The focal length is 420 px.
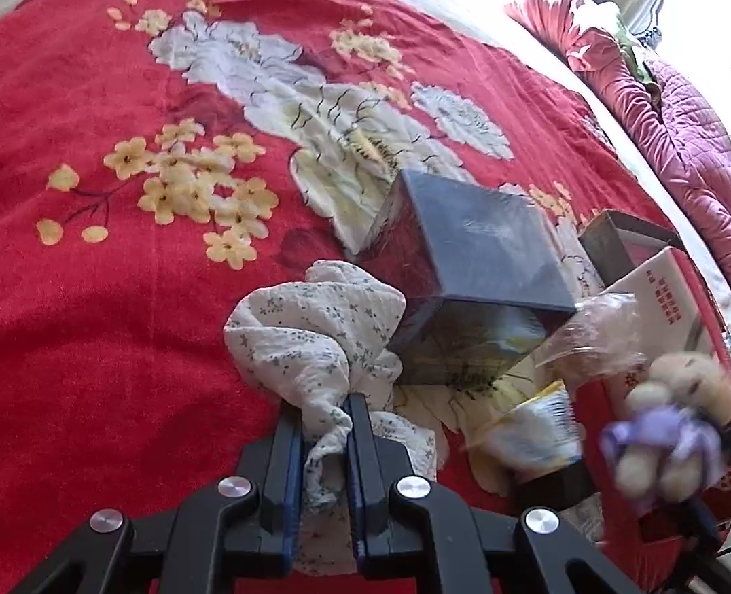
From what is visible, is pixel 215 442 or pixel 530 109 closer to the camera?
pixel 215 442

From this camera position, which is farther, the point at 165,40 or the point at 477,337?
the point at 165,40

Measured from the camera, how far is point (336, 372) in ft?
0.35

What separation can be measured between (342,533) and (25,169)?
0.675 feet

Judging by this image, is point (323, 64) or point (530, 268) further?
point (323, 64)

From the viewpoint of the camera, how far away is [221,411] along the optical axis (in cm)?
14.2

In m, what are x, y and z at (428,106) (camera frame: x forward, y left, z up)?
(0.352, -0.060, 0.173)

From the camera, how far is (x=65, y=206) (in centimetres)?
14.6

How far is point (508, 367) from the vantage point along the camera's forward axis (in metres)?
0.20

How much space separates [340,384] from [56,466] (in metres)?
0.10

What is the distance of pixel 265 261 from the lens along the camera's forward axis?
186mm

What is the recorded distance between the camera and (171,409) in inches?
5.17

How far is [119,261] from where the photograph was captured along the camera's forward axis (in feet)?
0.48

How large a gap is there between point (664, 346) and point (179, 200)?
0.935 ft

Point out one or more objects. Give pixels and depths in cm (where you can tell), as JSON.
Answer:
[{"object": "yellow-and-white snack packet", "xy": [534, 428], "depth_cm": 17.6}, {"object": "purple dress", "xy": [669, 421], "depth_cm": 16.4}, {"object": "small open box", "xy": [623, 238]}, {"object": "white floral cloth", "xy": [316, 326], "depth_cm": 12.2}, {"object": "red-and-white carton", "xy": [664, 293], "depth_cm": 21.3}, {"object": "dark box", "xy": [473, 258], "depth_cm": 16.0}]

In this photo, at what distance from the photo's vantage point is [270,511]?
70 millimetres

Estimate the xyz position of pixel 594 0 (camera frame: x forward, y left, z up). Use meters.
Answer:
(2.235, -1.830, 2.247)

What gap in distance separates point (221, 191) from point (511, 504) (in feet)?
0.69
